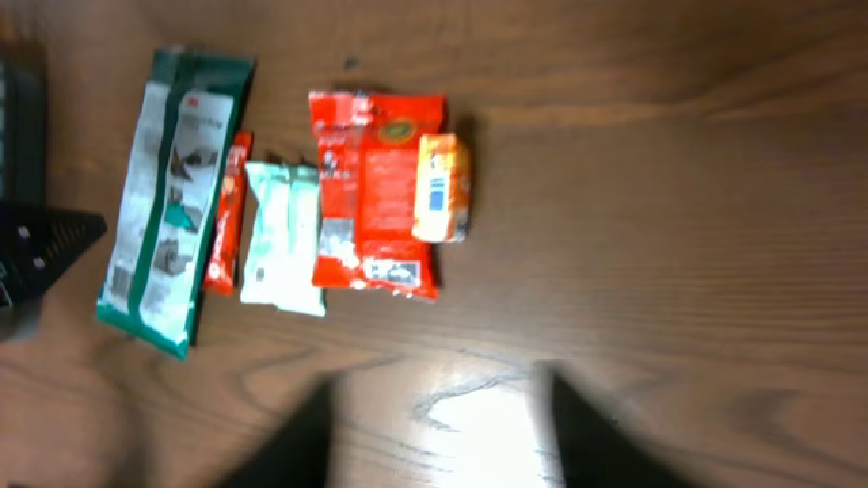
Measured against the claw, the pale green packet at pixel (285,185) lies left.
For the tool tip to get to the red snack packet at pixel (372,126), move it 48 millimetres to the left, 9 millimetres up and 284 millimetres forward.
Measured along the approach axis, the fingertips are short of the pale green packet at pixel (285,185) by 289 millimetres.
